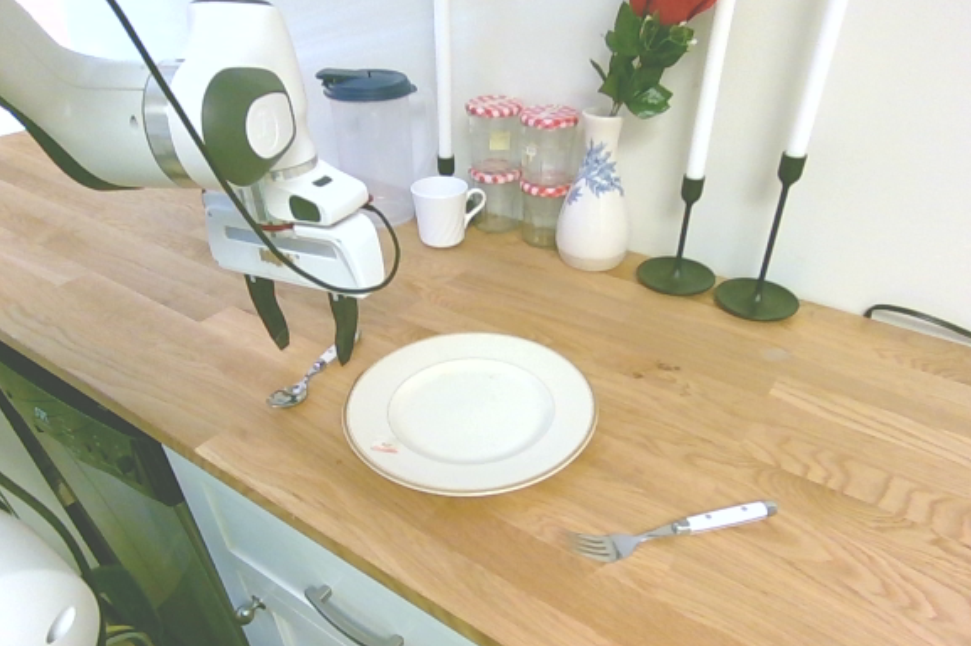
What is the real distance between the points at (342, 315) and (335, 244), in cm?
8.6
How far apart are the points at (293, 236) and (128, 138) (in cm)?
17.6
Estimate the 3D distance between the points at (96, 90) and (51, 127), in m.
0.042
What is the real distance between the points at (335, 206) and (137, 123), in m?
0.164
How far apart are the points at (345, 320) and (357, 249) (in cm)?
9.7
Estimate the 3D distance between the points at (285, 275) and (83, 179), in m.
0.194
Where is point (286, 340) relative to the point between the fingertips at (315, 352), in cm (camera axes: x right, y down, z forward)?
-3.6, -1.4, 1.1
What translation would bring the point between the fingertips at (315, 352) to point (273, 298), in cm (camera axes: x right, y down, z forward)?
-3.9, -5.7, -2.5
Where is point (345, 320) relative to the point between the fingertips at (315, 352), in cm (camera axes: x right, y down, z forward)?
4.8, -2.9, -5.9
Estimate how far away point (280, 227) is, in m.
0.626
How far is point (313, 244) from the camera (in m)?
0.635
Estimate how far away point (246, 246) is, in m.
0.673
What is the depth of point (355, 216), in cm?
62.3
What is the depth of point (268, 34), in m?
0.532
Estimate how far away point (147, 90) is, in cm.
47.4
